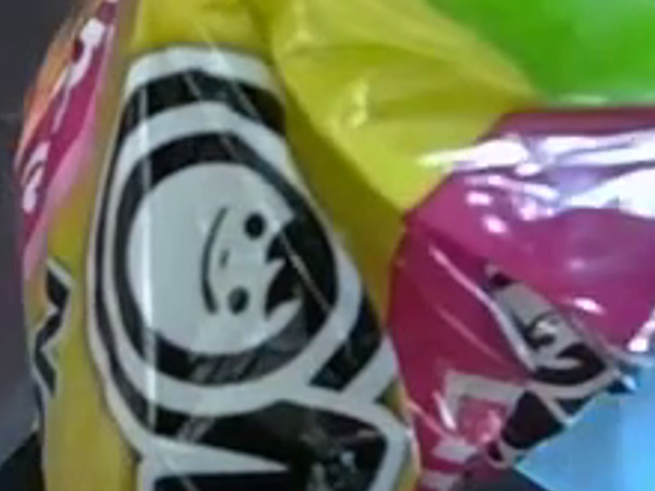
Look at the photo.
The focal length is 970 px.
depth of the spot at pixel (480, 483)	8 centimetres.
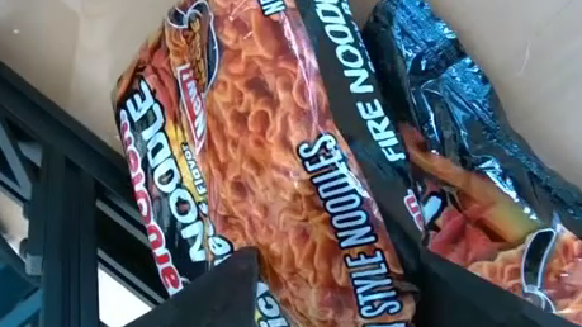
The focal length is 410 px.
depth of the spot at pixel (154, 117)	13 centimetres.
